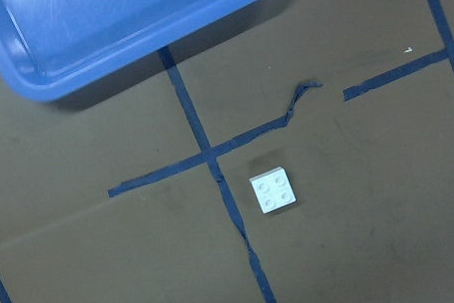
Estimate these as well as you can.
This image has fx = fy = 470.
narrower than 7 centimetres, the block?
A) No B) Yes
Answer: B) Yes
